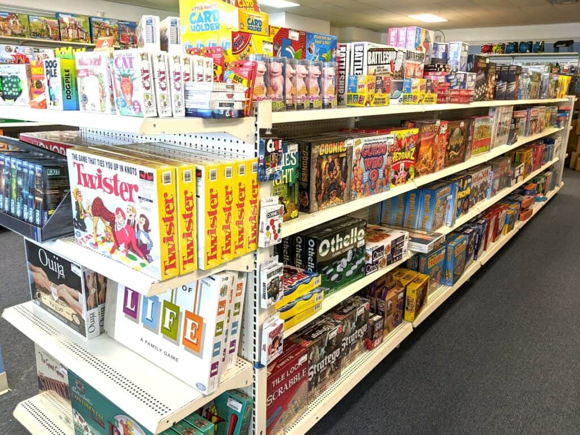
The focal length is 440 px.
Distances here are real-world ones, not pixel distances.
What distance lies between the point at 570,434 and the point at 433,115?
2.16 metres

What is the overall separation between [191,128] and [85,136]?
0.97m

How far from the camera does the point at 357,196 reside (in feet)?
6.66

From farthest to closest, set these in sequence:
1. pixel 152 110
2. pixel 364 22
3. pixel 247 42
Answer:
pixel 364 22 > pixel 247 42 > pixel 152 110

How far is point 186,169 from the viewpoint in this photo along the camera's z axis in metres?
1.16

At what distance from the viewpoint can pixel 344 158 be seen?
1896mm

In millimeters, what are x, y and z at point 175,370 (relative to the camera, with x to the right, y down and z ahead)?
(-371, 496, 1444)

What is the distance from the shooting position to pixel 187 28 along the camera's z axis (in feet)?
5.03

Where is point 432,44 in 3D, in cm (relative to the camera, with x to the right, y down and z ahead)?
(91, -111, 284)

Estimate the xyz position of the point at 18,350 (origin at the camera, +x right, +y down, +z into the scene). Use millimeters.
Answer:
(-1582, 776, 2594)

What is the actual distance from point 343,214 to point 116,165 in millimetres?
980

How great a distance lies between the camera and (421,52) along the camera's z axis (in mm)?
2561

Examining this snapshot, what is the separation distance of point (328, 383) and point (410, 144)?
1.29 m

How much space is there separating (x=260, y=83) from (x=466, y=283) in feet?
9.63

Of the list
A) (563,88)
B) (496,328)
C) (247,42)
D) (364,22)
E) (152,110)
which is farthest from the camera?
(364,22)

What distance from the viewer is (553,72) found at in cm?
610

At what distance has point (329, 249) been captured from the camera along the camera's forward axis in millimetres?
1928

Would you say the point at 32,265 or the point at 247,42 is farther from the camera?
the point at 32,265

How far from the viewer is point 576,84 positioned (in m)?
7.96

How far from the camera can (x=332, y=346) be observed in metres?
2.04

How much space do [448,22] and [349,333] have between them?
10985mm

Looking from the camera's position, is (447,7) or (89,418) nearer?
(89,418)

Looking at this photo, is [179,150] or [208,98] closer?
[208,98]
